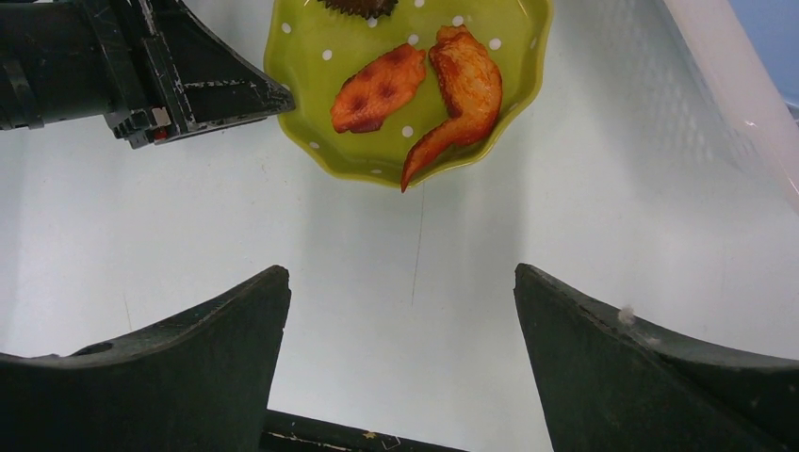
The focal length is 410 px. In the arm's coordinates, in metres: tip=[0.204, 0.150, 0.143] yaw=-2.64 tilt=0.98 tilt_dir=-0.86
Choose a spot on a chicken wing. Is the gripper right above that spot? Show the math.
Chicken wing: pixel (378, 89)
Spot straight below the gripper: (460, 264)
Offset right in the image ~ -0.047 m
Offset up in the image ~ 0.112 m
Image right, in the arm's axes = (cos(yaw), sin(yaw)) = (cos(-2.64), sin(-2.64)) = (-0.877, -0.481)
Image up, in the arm's axes = (-sin(yaw), cos(yaw)) = (0.481, -0.877)
Move = offset right * image right + offset up * image up = -0.047 * (-0.877, -0.481) + 0.112 * (0.481, -0.877) = (0.095, -0.076) m
Target = tip + move = (0.204, 0.150) + (0.095, -0.076) = (0.299, 0.074) m
Length of the move = sqrt(0.095**2 + (-0.076)**2) = 0.122 m
Lined up (within 0.02 m)? 0.122 >= 0.02, so no
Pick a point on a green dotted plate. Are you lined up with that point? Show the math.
Green dotted plate: pixel (325, 42)
Spot straight below the gripper: (460, 264)
Offset right in the image ~ -0.095 m
Offset up in the image ~ 0.160 m
Image right, in the arm's axes = (cos(yaw), sin(yaw)) = (cos(-2.64), sin(-2.64)) = (-0.877, -0.481)
Image up, in the arm's axes = (-sin(yaw), cos(yaw)) = (0.481, -0.877)
Move = offset right * image right + offset up * image up = -0.095 * (-0.877, -0.481) + 0.160 * (0.481, -0.877) = (0.160, -0.095) m
Target = tip + move = (0.204, 0.150) + (0.160, -0.095) = (0.364, 0.055) m
Length of the move = sqrt(0.160**2 + (-0.095)**2) = 0.186 m
Lined up (within 0.02 m)? 0.186 >= 0.02, so no
